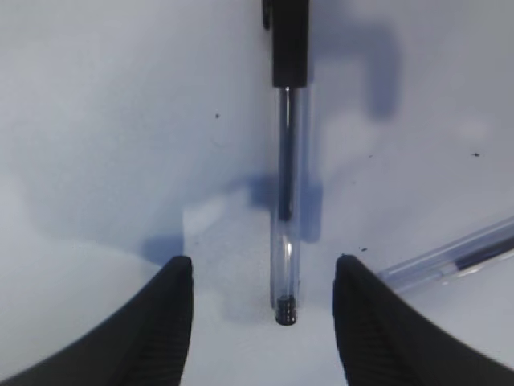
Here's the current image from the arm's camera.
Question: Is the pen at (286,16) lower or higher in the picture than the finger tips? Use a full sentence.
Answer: The pen at (286,16) is higher in the picture.

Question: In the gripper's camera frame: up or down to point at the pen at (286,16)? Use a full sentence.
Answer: For the jaws to point directly at the pen at (286,16), the camera frame direction is up.

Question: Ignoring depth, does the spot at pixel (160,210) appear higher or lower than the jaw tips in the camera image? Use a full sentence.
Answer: The spot at pixel (160,210) is higher in the camera image.

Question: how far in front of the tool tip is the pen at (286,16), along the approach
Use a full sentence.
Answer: Depth-wise, along the approach, the pen at (286,16) lies in front of the fingers by 2.0 centimetres.

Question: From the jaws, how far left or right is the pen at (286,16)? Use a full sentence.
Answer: The left/right displacement of the pen at (286,16) relative to the tool tip is 0.6 centimetres right.

